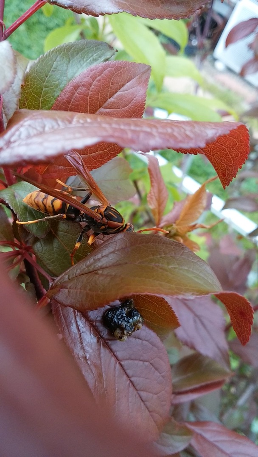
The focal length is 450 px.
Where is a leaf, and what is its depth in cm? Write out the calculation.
Position in the image: (132, 272)
Edge pixels: (52, 284), (204, 262)
Size in pixels = √((204 - 52)² + (284 - 262)²) = 154 px
Actual size ≈ 3.0 cm
Distance = focal length × actual size / size in pixels = 450 × 3.0 / 154 = 8.8 cm
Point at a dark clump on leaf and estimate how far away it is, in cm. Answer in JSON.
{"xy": [122, 320], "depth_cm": 9.2}
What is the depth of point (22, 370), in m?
0.058
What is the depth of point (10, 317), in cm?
6.0
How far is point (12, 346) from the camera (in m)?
0.059
